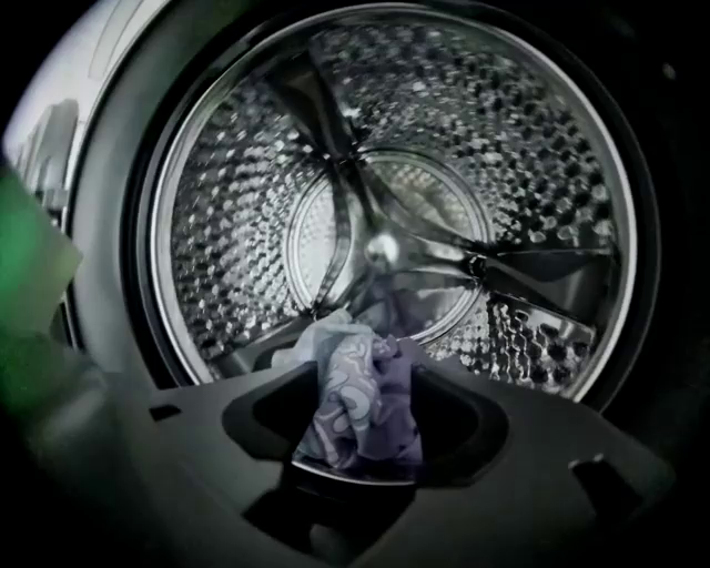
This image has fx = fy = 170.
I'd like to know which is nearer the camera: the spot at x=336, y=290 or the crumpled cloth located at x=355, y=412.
crumpled cloth located at x=355, y=412
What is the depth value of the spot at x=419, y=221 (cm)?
37.8
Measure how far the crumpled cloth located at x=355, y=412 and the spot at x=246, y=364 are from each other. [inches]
8.1
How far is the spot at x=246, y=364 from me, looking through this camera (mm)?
199
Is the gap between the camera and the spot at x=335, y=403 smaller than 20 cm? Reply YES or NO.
YES.
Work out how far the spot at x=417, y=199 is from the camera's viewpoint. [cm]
37.2
